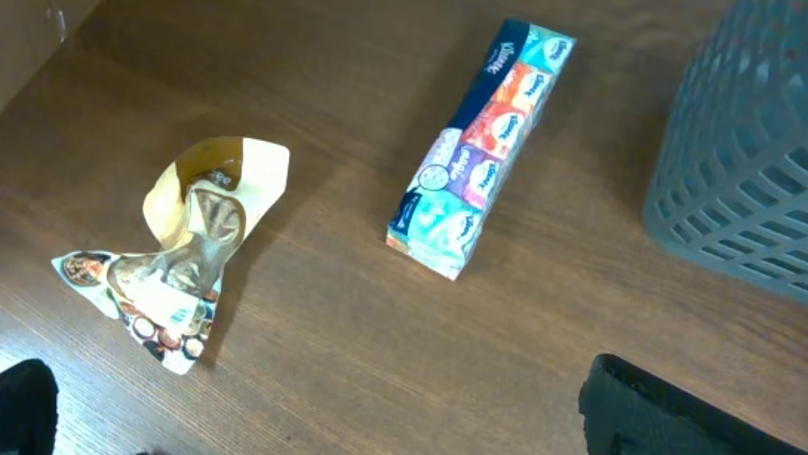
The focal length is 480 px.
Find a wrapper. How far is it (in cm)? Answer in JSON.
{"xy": [154, 289], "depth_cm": 40.6}
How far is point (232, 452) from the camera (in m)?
0.397
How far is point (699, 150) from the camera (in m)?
0.359
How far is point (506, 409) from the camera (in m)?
0.400
